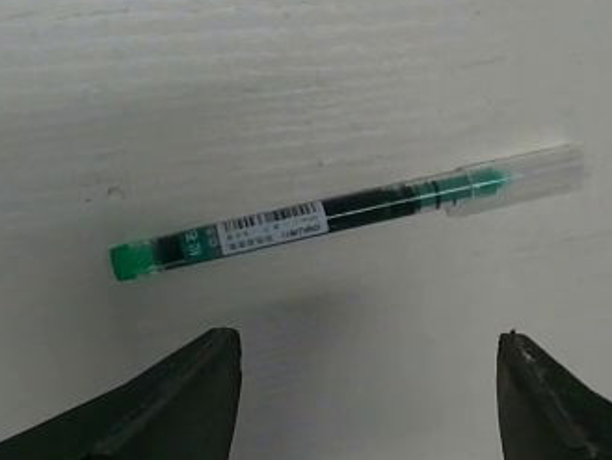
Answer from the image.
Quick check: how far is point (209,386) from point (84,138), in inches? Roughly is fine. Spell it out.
four inches
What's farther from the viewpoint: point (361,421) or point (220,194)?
point (361,421)
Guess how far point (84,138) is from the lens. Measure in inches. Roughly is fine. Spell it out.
eight inches
